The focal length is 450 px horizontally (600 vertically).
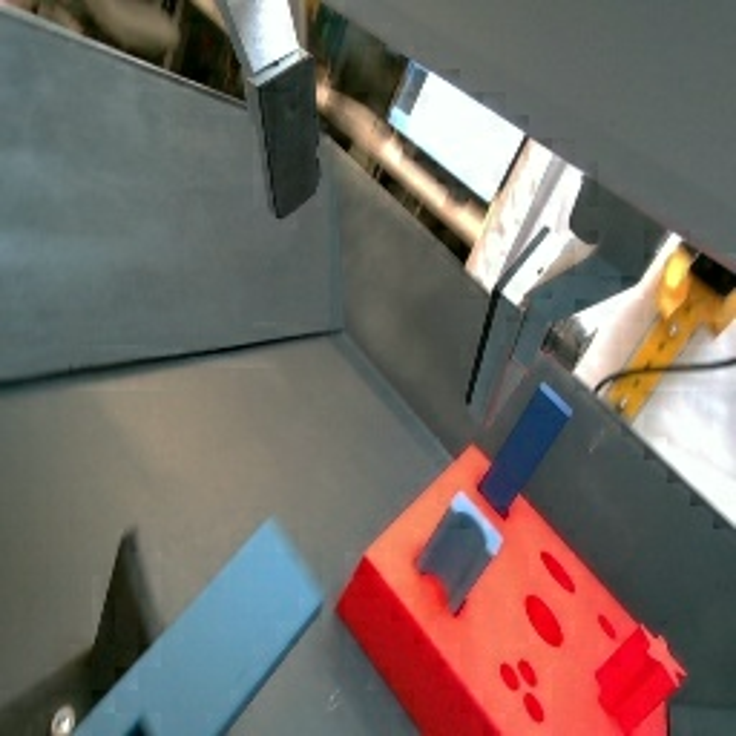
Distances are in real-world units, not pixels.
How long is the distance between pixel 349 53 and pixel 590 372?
2823 mm

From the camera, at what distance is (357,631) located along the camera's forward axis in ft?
1.071

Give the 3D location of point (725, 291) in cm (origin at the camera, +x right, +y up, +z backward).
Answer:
(38.0, 5.9, -46.1)

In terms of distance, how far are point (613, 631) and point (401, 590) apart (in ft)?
0.777

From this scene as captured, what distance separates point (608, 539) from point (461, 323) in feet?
0.806

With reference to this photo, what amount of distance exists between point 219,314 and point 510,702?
0.362m

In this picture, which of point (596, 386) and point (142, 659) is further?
point (596, 386)

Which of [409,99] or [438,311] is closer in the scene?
[438,311]

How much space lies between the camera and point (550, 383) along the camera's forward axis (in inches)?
20.50

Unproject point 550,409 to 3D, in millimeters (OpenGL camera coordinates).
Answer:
(170, -28, -399)

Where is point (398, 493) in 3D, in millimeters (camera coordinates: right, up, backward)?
(40, -97, -465)

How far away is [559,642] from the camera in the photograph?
363 millimetres

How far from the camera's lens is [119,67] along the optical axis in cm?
40.1

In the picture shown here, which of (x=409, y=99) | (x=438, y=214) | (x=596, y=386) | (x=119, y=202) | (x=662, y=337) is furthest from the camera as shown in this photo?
(x=409, y=99)

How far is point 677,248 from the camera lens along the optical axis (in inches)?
19.63

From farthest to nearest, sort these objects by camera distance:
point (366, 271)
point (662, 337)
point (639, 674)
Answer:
point (366, 271)
point (662, 337)
point (639, 674)

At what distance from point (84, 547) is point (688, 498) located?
0.541 m

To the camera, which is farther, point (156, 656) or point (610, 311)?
point (610, 311)

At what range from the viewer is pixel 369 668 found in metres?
0.319

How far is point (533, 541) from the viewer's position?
17.07 inches

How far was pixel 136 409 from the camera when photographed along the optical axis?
0.361 metres

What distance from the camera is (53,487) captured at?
0.286m

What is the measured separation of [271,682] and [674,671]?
0.279m
